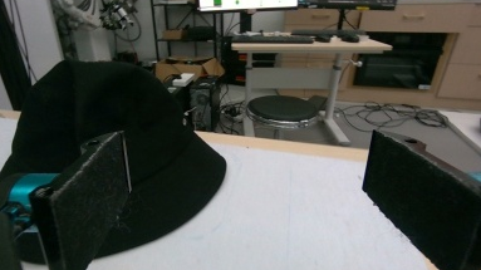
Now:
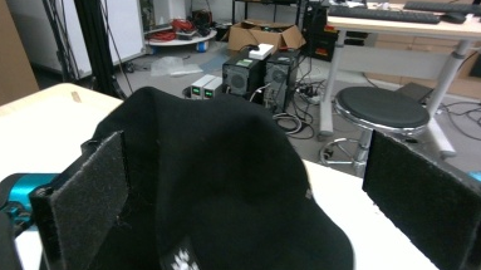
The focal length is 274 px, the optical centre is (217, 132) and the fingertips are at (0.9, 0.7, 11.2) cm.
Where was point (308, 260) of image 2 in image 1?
[188, 162]
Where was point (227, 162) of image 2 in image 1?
[124, 102]
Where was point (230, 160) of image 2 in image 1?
[125, 100]
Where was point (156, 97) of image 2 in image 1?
[71, 65]
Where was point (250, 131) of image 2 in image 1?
[134, 77]
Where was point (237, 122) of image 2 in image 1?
[124, 71]
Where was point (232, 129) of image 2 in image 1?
[123, 79]
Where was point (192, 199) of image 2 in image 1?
[101, 125]
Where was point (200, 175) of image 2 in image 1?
[104, 108]
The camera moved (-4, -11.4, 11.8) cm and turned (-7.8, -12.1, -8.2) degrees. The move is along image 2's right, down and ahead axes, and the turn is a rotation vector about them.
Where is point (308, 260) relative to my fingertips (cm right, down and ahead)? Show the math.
Match in image 1: (188, 162)
Lens distortion: small
With the camera's turn undone = (188, 162) rotated by (7.8, 12.1, 8.2) degrees = (245, 124)
Disparity in y = 124 - 260 = -136 px
Pixels from centre = 124 - 132 = -8 px
Depth = (focal length × move down - pixels from centre × move ahead) / disparity = (274 × (-11.4) - (-8) × 11.8) / (-136) = (-3123.6 - (-94.4)) / (-136) = -3029.2 / (-136) = 22.3 cm
Right of the camera = (x - centre x) × depth / focal length = (308 - 217) × 22.3 / 274 = 7.4 cm
Down from the camera = (y - centre y) × depth / focal length = (260 - 132) × 22.3 / 274 = 10.4 cm
Offset = (right, down, depth) - fingertips = (7.4, 10.4, 22.3) - (0.9, 0.7, 11.2) = (6.5, 9.7, 11.1) cm
Between the fingers? no
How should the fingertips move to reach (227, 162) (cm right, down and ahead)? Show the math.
Match in image 1: (124, 102)
Lens distortion: small
With the camera's turn undone = (124, 102) rotated by (7.8, 12.1, 8.2) degrees = (191, 57)
Disparity in y = 57 - 162 = -105 px
Pixels from centre = 57 - 132 = -75 px
Depth = (focal length × move down - pixels from centre × move ahead) / disparity = (274 × (-11.4) - (-75) × 11.8) / (-105) = (-3123.6 - (-885)) / (-105) = -2238.6 / (-105) = 21.3 cm
Right of the camera = (x - centre x) × depth / focal length = (227 - 217) × 21.3 / 274 = 0.8 cm
Down from the camera = (y - centre y) × depth / focal length = (162 - 132) × 21.3 / 274 = 2.3 cm
Offset = (right, down, depth) - fingertips = (0.8, 2.3, 21.3) - (0.9, 0.7, 11.2) = (-0.1, 1.6, 10.1) cm
Between the fingers? no
